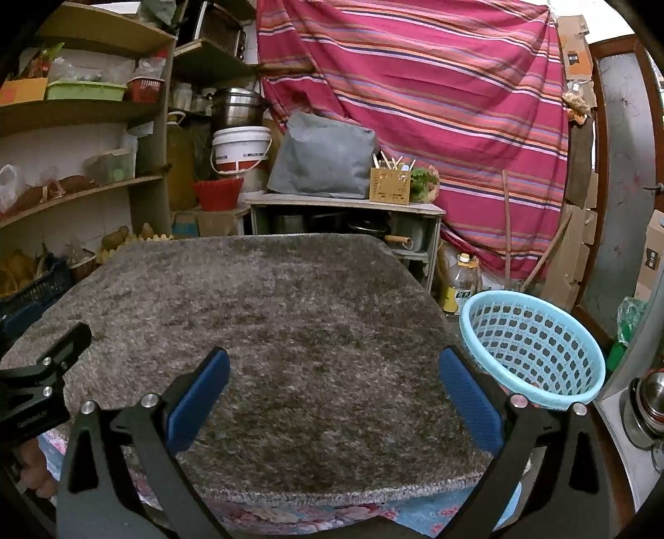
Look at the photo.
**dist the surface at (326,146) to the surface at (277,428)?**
around 99.1 cm

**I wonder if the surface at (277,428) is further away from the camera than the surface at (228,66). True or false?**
false

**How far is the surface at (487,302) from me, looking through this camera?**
around 36.1 cm

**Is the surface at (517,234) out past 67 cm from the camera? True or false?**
true

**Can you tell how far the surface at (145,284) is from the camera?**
around 38.9 cm

